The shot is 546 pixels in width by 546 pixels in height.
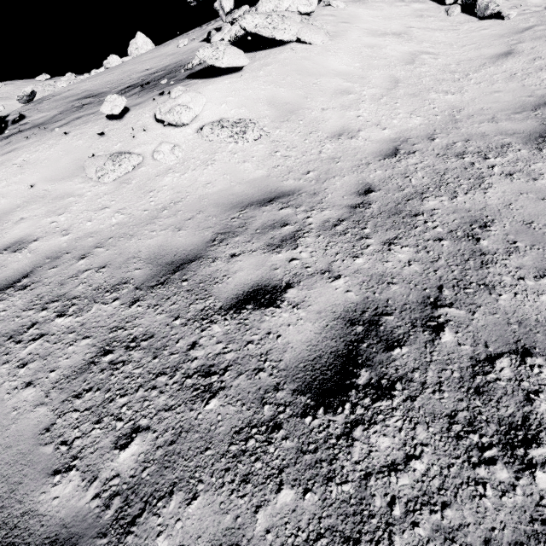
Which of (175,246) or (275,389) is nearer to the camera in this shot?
(275,389)

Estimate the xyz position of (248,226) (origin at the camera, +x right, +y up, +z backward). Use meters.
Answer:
(-0.32, 0.61, -3.57)

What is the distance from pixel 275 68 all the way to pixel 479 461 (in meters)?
7.55

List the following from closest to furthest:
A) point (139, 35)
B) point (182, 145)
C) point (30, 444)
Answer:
point (30, 444) < point (182, 145) < point (139, 35)

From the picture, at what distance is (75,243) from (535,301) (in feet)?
17.3

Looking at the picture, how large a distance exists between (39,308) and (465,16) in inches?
551

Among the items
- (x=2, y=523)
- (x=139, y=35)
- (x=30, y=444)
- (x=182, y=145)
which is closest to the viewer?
(x=2, y=523)

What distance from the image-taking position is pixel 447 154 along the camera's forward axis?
4.25m

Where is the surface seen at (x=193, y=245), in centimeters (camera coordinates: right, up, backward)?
(-100, 35, -343)

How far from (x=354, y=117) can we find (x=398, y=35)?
500 centimetres

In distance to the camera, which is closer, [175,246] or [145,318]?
[145,318]

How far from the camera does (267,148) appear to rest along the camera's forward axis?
5.01 metres

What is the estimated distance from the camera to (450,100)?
581 centimetres

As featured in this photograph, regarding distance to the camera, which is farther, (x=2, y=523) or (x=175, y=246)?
(x=175, y=246)

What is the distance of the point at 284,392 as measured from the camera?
1.90 meters

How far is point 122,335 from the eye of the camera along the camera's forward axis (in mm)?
2506

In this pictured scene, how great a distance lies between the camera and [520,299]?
7.06 ft

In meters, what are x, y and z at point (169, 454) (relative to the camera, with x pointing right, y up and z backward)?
(-0.66, -1.15, -1.73)

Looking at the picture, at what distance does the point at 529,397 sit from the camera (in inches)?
63.7

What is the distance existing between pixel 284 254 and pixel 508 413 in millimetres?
2165

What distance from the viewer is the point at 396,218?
127 inches

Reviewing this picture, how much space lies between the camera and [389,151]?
466cm

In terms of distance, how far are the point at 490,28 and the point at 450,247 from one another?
9.82 m
